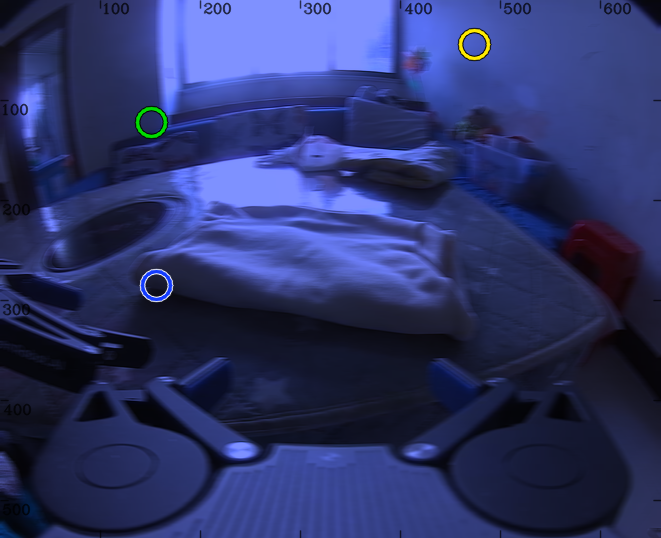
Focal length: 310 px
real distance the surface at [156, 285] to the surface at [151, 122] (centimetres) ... 215
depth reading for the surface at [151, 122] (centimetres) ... 167
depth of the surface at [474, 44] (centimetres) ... 143
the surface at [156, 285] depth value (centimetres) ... 24
